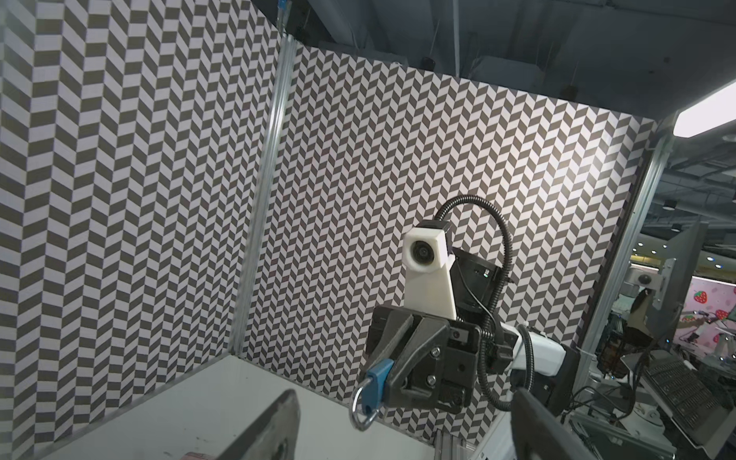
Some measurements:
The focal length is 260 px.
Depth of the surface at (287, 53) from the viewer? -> 83.7 centimeters
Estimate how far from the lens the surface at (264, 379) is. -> 79.9 centimeters
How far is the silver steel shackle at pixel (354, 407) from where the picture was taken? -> 12.5 centimeters
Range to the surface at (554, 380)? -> 40.8 centimeters
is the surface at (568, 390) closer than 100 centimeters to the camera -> Yes
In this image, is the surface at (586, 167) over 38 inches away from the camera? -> No
